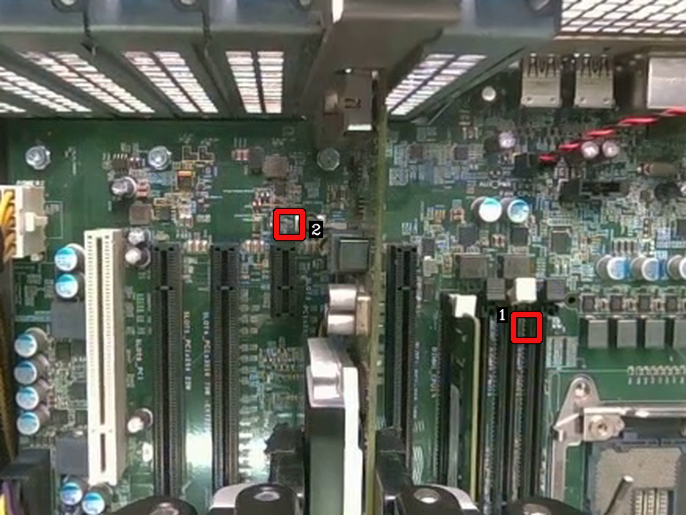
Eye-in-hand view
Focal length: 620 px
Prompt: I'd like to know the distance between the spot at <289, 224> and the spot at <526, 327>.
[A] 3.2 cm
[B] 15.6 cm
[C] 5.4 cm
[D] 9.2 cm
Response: [D] 9.2 cm

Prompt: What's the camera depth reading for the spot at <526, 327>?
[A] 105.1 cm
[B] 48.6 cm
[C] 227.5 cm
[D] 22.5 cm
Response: [D] 22.5 cm

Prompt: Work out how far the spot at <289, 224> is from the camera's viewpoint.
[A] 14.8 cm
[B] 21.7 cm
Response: [B] 21.7 cm

